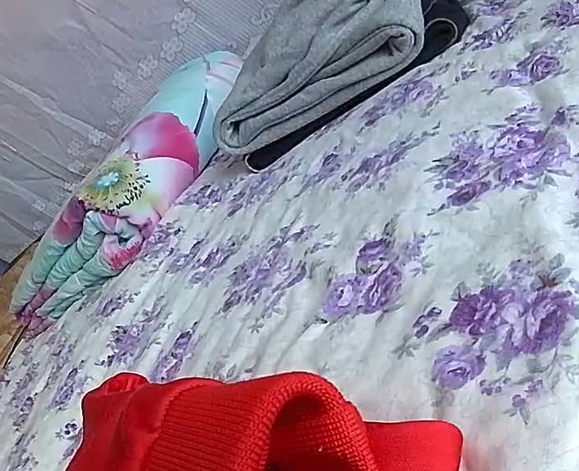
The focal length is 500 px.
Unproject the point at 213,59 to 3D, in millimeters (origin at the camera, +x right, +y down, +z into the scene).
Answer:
(-119, -301, 802)

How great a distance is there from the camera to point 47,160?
3.397ft

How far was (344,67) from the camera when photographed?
1.392 ft

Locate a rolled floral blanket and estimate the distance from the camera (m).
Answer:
[120,198], 0.553 m

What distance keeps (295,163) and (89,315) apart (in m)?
0.29

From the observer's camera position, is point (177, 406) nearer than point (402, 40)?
Yes

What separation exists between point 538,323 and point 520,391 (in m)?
0.02

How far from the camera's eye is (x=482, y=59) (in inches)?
11.89

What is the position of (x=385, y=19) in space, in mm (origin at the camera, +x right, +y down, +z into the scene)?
(78, -180, 380)

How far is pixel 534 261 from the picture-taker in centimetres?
14.4

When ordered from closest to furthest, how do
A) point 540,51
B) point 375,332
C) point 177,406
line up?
point 177,406 → point 375,332 → point 540,51

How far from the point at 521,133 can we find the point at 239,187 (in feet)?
1.07

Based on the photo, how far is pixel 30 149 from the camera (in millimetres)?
1017

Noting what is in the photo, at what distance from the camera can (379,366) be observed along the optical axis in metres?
0.16

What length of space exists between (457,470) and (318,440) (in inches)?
1.34

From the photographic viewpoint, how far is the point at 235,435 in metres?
0.09

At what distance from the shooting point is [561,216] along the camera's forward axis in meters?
0.15
